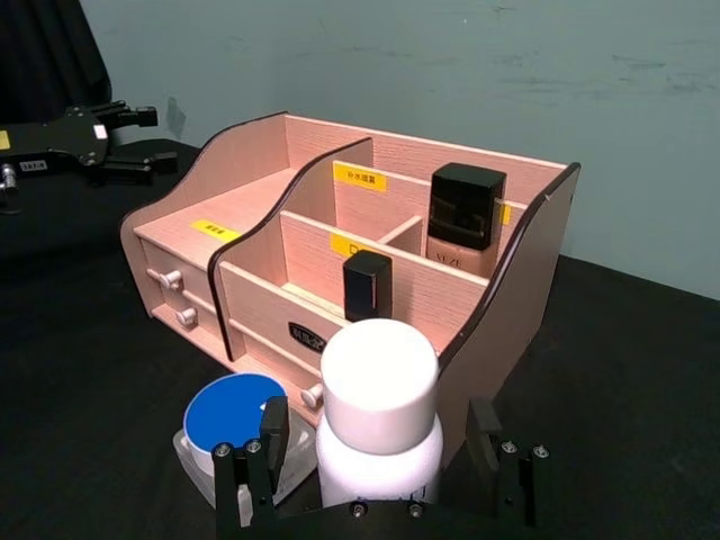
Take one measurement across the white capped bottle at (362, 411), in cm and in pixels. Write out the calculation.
True span ≈ 3.4 cm
Opposite edges: (323, 414), (435, 408)
Span in the image = sqrt((435 - 323)^2 + (414 - 408)^2) = 112 px
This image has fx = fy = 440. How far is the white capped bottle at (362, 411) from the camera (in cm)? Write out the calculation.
Distance = focal length * true span / span in the image = 440 * 3.4 / 112 = 13.4 cm
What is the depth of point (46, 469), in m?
0.263
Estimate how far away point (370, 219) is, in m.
0.345
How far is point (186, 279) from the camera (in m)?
0.330
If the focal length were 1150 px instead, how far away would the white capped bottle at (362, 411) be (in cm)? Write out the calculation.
Distance = focal length * true span / span in the image = 1150 * 3.4 / 112 = 34.9 cm
